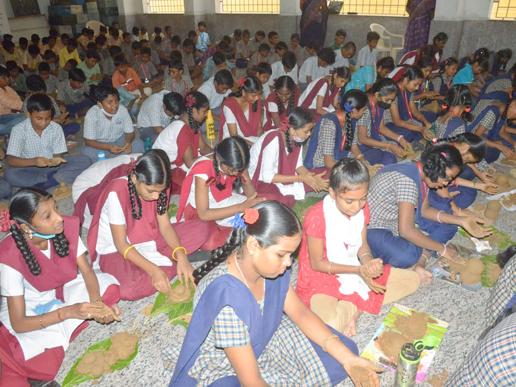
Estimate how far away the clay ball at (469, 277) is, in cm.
260.2
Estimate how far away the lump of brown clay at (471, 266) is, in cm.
261.3
